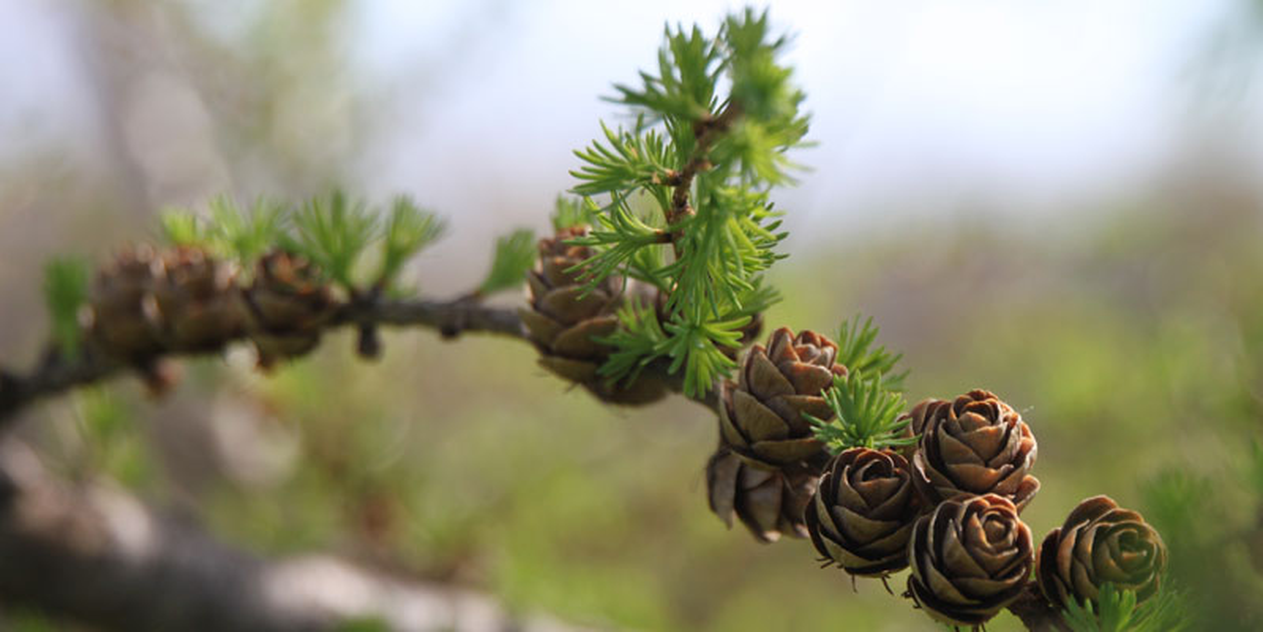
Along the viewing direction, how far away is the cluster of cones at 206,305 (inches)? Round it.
Approximately 7 in.
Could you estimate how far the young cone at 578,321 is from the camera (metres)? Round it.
Close to 0.14 m.
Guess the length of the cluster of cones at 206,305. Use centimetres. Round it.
Looks like 4 cm.
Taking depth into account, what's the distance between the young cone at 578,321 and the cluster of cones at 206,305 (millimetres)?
~75 mm
